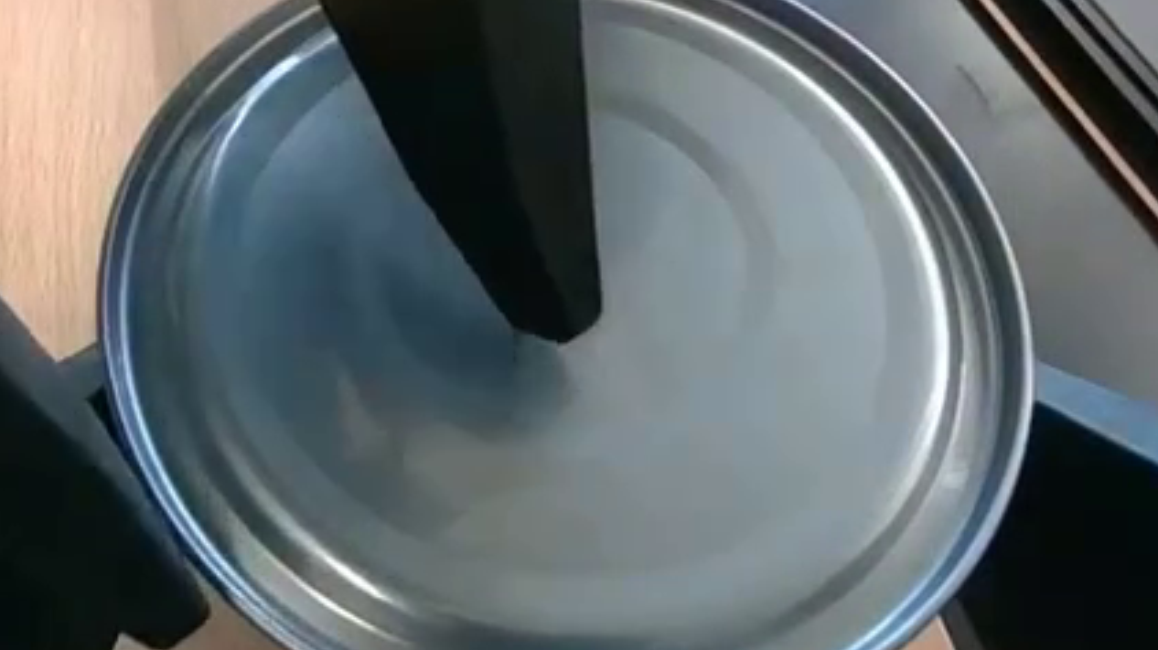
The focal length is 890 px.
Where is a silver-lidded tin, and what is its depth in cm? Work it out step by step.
Location: (662, 514)
Edges: (102, 323), (1027, 323)
Size in pixels = 1027 - 102 = 925 px
Physical size ≈ 8.7 cm
Distance = focal length · physical size / size in pixels = 890 · 8.7 / 925 = 8.4 cm
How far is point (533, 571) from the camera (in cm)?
7.4
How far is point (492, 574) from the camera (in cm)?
7.4
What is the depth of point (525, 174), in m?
0.065
